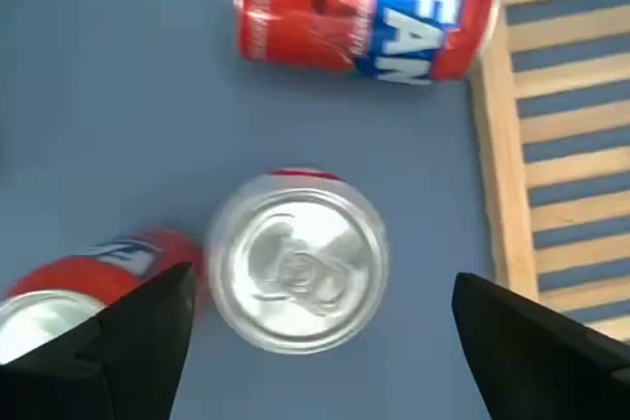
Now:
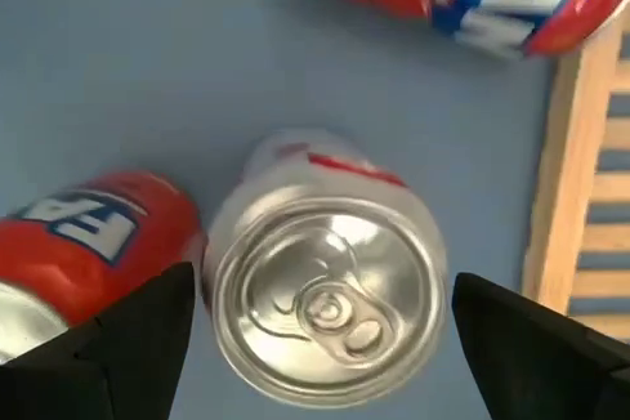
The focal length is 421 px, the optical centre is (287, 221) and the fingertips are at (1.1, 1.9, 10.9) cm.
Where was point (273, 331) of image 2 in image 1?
[262, 297]
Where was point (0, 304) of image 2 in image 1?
[68, 308]
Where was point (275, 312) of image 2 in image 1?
[261, 282]
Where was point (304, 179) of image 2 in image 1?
[267, 185]
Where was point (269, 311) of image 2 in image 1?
[257, 282]
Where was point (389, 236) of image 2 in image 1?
[336, 215]
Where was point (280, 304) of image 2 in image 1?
[264, 275]
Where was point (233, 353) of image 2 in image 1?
[237, 320]
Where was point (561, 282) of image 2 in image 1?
[522, 260]
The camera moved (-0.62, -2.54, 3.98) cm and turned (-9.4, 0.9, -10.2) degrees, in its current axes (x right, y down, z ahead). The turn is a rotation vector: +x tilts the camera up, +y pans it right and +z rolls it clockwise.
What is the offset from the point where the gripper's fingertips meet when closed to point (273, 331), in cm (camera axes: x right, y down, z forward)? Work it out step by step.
Same point in image 1: (262, 297)
Lens distortion: small
Without the rotation = (262, 297) rotated by (9.4, -0.9, 10.2) degrees = (249, 221)
Disparity in y = 221 - 331 = -110 px
Pixels from centre = 221 - 221 = 0 px
Depth = (focal length · move down - pixels from centre · move ahead) / disparity = (421 · (-2.54) - 0 · 3.98) / (-110) = (-1069.34 - 0) / (-110) = -1069.34 / (-110) = 9.7 cm
Right of the camera = (x - centre x) · depth / focal length = (273 - 287) · 9.7 / 421 = -0.3 cm
Down from the camera = (y - centre y) · depth / focal length = (331 - 221) · 9.7 / 421 = 2.5 cm
Offset = (right, down, depth) - fingertips = (-0.3, 2.5, 9.7) - (1.1, 1.9, 10.9) = (-1.4, 0.6, -1.2) cm
Between the fingers? yes
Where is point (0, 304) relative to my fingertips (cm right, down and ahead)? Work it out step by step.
Same point in image 1: (68, 308)
Lens distortion: small
Without the rotation = (68, 308) rotated by (9.4, -0.9, 10.2) degrees = (57, 198)
Disparity in y = 198 - 304 = -106 px
Pixels from centre = 198 - 221 = -23 px
Depth = (focal length · move down - pixels from centre · move ahead) / disparity = (421 · (-2.54) - (-23) · 3.98) / (-106) = (-1069.34 - (-91.54)) / (-106) = -977.8 / (-106) = 9.2 cm
Right of the camera = (x - centre x) · depth / focal length = (0 - 287) · 9.2 / 421 = -6.3 cm
Down from the camera = (y - centre y) · depth / focal length = (304 - 221) · 9.2 / 421 = 1.8 cm
Offset = (right, down, depth) - fingertips = (-6.3, 1.8, 9.2) - (1.1, 1.9, 10.9) = (-7.4, -0.1, -1.7) cm
Between the fingers? no
